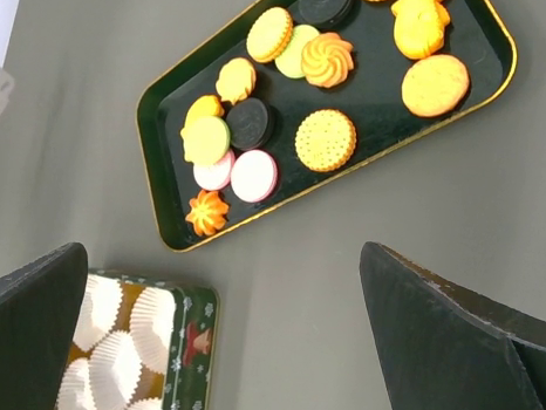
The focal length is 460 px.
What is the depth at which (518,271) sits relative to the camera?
0.286m

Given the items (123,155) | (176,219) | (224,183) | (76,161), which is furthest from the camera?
(76,161)

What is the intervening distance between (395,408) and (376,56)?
0.934 ft

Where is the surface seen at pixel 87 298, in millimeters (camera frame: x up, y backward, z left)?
(-94, -452, 188)

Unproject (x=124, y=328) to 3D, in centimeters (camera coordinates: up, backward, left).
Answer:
(-11.7, -42.6, 14.0)

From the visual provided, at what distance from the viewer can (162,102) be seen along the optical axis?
47.1 centimetres

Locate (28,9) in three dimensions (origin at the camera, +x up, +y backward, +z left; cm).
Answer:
(31.0, -68.5, 38.7)

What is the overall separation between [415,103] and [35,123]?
52.8 centimetres

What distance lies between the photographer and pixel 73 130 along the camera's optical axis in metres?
0.564

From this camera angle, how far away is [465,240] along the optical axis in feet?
0.995

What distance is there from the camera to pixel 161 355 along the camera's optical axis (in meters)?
0.386

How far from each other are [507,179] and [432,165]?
0.046 m

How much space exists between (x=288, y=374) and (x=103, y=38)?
0.454 m

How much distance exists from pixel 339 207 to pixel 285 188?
0.161 feet

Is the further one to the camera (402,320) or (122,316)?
(122,316)

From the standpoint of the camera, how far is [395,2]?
1.140 ft

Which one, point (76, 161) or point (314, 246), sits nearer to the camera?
point (314, 246)

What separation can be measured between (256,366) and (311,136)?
0.188 m

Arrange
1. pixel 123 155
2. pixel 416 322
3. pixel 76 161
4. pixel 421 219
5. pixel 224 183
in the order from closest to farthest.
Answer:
pixel 416 322, pixel 421 219, pixel 224 183, pixel 123 155, pixel 76 161

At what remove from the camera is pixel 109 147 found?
0.518 meters

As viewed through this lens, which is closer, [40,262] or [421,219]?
[40,262]

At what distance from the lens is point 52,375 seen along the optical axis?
0.116m

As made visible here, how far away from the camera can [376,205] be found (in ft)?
1.109
